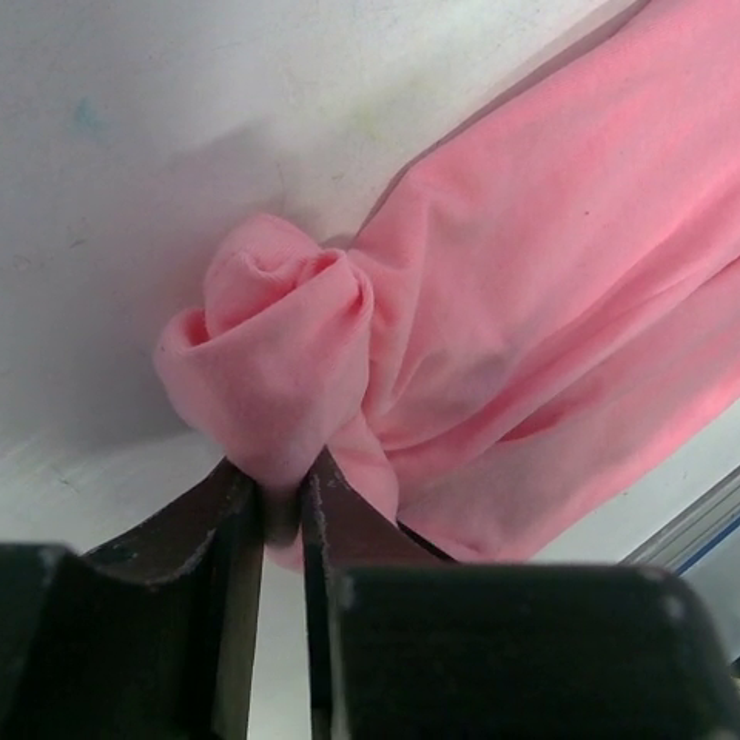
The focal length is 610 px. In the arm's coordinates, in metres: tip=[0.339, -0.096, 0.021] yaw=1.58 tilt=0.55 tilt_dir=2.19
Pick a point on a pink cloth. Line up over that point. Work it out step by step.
Pink cloth: pixel (569, 285)
Spot straight below the gripper: (265, 417)
Offset right in the picture ≈ 0.101 m
Offset up in the picture ≈ 0.017 m
Picture right, in the arm's axes = (cos(yaw), sin(yaw)) = (cos(1.58), sin(1.58)) = (-0.009, 1.000)
Picture up, in the arm's axes = (-sin(yaw), cos(yaw)) = (-1.000, -0.009)
Move = offset right · picture right + offset up · picture up = 0.101 · (-0.009, 1.000) + 0.017 · (-1.000, -0.009) = (-0.018, 0.101) m
Target = tip + move = (0.339, -0.096) + (-0.018, 0.101) = (0.321, 0.005) m
Length of the move = √((-0.018)² + 0.101²) = 0.103 m
Lined up before the move (within 0.02 m)? 0.103 ≥ 0.02, so no
